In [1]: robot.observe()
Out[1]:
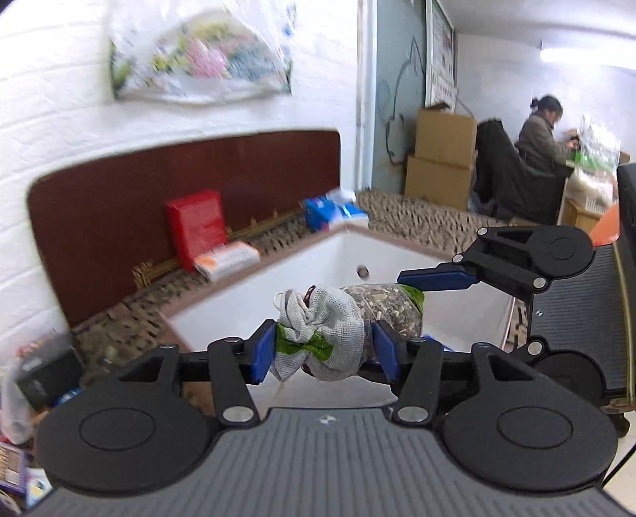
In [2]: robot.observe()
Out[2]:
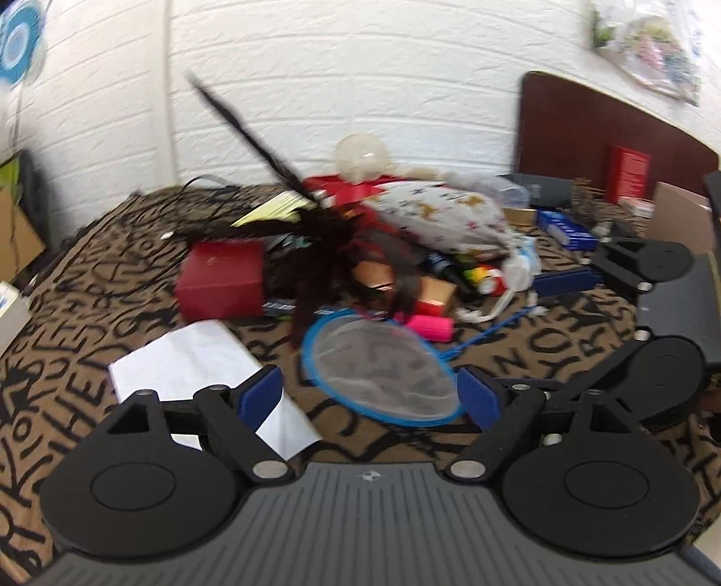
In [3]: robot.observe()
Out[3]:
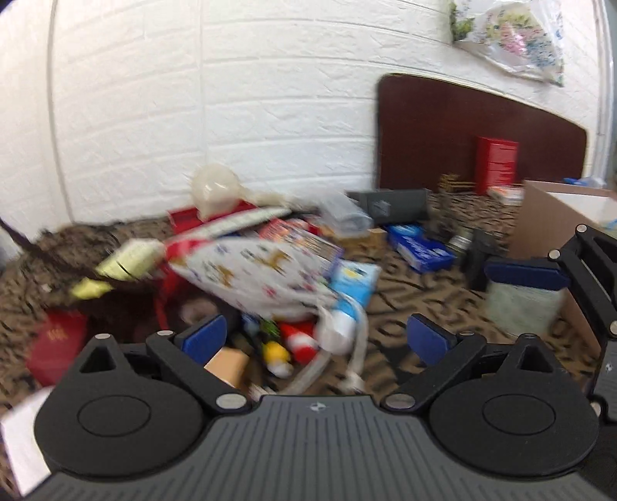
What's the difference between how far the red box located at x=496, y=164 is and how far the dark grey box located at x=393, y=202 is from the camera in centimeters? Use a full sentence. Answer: Subtracting the depth of the dark grey box located at x=393, y=202 from that of the red box located at x=496, y=164 gives 16.6 cm.
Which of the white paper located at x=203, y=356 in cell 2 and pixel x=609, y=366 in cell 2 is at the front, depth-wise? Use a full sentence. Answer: Of pixel x=609, y=366 in cell 2 and the white paper located at x=203, y=356 in cell 2, the one nearer the lens is pixel x=609, y=366 in cell 2.
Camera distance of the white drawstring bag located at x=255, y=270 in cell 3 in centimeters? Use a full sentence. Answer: The distance between the lens and the white drawstring bag located at x=255, y=270 in cell 3 is 22.4 cm.
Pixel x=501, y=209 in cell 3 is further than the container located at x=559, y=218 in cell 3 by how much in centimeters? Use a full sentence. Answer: The distance from the camera to pixel x=501, y=209 in cell 3 exceeds that to the container located at x=559, y=218 in cell 3 by 28.2 cm.
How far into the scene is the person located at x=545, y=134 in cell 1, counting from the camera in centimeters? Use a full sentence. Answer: The distance from the camera to the person located at x=545, y=134 in cell 1 is 156.1 cm.
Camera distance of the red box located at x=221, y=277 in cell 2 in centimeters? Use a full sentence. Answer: The distance from the camera to the red box located at x=221, y=277 in cell 2 is 22.4 cm.
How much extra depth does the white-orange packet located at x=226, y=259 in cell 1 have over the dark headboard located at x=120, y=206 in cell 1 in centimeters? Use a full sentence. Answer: Compared with the dark headboard located at x=120, y=206 in cell 1, the white-orange packet located at x=226, y=259 in cell 1 is farther from the lens by 10.7 cm.
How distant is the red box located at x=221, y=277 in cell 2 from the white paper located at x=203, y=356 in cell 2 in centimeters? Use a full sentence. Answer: As the crow flies, the white paper located at x=203, y=356 in cell 2 to the red box located at x=221, y=277 in cell 2 is 5.8 cm.
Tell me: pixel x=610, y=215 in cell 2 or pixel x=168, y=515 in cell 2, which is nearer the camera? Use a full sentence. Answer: Of pixel x=168, y=515 in cell 2 and pixel x=610, y=215 in cell 2, the one nearer the lens is pixel x=168, y=515 in cell 2.
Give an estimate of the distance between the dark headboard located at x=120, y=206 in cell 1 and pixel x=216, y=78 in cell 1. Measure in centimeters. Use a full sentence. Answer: Between the dark headboard located at x=120, y=206 in cell 1 and pixel x=216, y=78 in cell 1, the distance is 28.6 cm.
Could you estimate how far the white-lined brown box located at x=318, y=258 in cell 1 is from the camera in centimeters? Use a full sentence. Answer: The range from the camera to the white-lined brown box located at x=318, y=258 in cell 1 is 39.3 cm.
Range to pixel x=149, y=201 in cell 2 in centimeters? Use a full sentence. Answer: From the lens, pixel x=149, y=201 in cell 2 is about 44.7 cm away.
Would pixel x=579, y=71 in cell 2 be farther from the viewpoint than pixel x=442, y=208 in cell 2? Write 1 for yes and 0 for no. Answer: 1
